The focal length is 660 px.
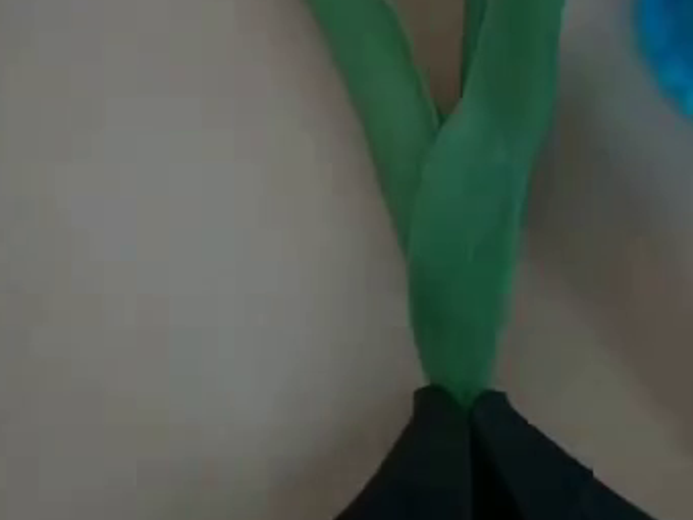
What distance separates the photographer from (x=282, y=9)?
0.473 ft

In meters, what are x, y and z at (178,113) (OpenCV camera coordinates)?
(-0.034, -0.030, 0.140)

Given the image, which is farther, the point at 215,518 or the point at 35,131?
the point at 35,131

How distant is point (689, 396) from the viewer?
119 mm

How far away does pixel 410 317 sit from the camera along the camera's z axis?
0.124 m

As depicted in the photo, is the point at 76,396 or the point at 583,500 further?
the point at 76,396

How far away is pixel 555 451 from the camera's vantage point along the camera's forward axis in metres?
0.077

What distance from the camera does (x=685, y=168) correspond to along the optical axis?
130 mm

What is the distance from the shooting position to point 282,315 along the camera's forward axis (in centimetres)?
12.8

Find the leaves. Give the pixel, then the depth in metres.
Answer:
(457, 180), 0.117 metres

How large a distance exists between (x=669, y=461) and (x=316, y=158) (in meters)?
0.090

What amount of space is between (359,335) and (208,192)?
0.042 m

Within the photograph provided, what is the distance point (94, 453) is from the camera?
0.124 m

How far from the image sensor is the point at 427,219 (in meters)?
0.117

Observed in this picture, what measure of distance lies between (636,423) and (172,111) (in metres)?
0.111

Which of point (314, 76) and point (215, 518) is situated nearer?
point (215, 518)

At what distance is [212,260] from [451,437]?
6.7cm

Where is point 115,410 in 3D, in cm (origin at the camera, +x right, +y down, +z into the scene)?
(-4.3, 2.8, 12.6)
